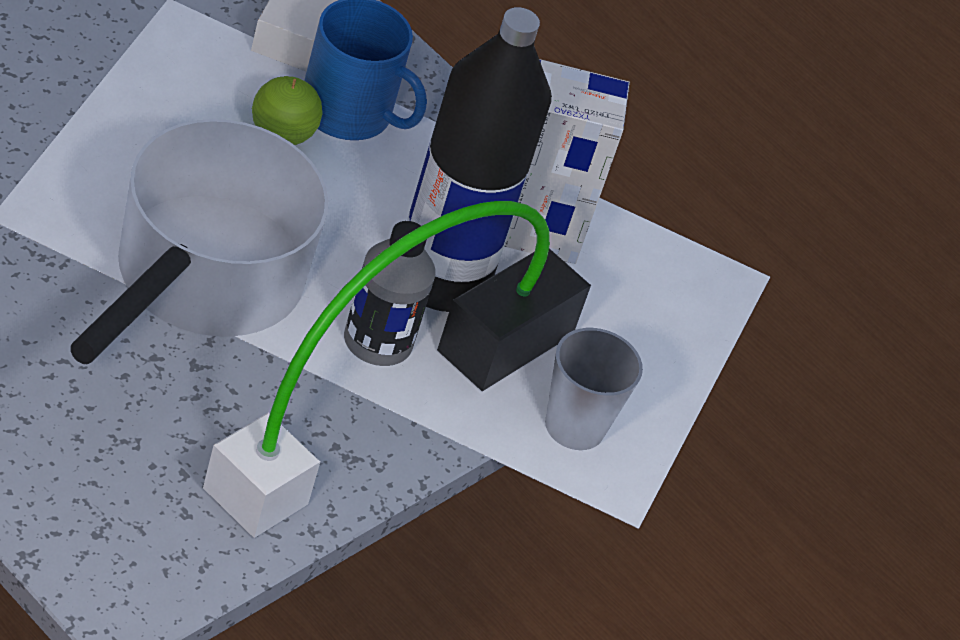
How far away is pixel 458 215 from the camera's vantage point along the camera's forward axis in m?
2.590

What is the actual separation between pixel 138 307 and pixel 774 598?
134.7 centimetres

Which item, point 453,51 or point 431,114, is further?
point 453,51

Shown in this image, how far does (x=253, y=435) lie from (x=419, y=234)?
213 millimetres

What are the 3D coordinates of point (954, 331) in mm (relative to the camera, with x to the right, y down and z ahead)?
(608, 15, 4111)

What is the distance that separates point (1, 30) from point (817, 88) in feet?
5.560

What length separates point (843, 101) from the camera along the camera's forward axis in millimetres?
4364

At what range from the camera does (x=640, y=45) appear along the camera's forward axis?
4.349 metres

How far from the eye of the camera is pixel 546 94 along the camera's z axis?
2672mm

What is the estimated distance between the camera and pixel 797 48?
173.91 inches

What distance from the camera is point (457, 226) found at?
274.1 centimetres

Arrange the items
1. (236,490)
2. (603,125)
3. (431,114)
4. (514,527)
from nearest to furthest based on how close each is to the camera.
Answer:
(236,490) → (603,125) → (431,114) → (514,527)

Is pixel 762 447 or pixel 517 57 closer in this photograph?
pixel 517 57

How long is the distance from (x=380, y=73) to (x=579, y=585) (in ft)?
3.253

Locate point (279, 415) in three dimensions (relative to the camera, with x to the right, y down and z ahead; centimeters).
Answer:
(-16.0, 7.6, 256.2)

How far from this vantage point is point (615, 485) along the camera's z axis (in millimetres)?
2727

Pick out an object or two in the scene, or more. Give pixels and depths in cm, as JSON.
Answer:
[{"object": "bottle", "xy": [391, 303], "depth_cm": 270.1}]

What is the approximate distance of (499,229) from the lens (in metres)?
2.757
